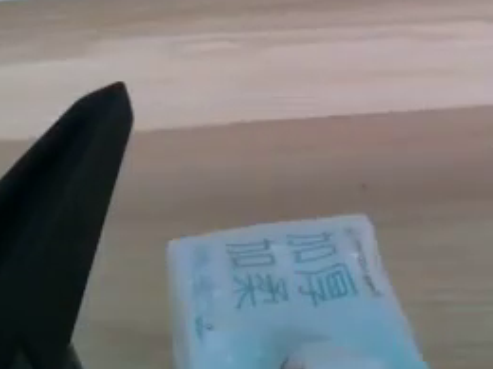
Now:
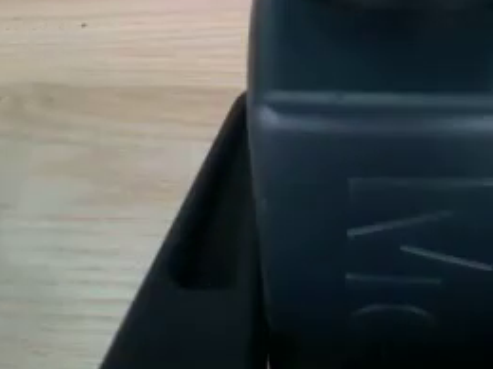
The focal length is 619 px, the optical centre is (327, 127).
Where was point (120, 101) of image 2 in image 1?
out of view
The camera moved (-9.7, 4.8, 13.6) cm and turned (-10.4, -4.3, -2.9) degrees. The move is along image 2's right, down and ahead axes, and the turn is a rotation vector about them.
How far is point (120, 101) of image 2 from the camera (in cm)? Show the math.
In image 1: out of view, so can't triangulate
Estimated depth ~ 24.1 cm
